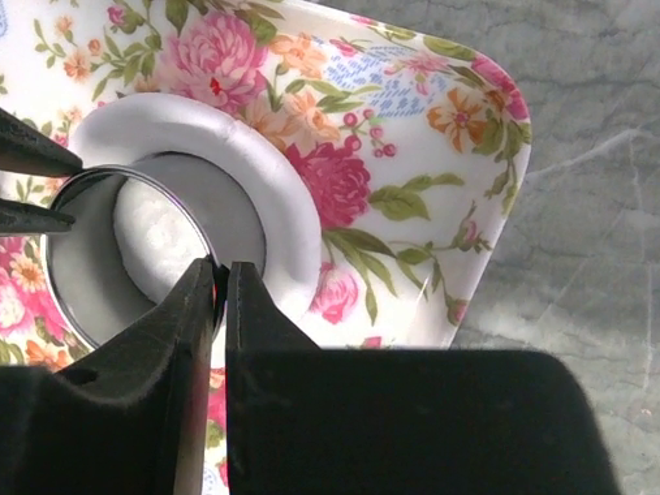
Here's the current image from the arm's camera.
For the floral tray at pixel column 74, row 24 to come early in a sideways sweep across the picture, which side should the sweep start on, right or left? left
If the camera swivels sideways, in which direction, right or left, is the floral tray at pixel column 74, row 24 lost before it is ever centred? right
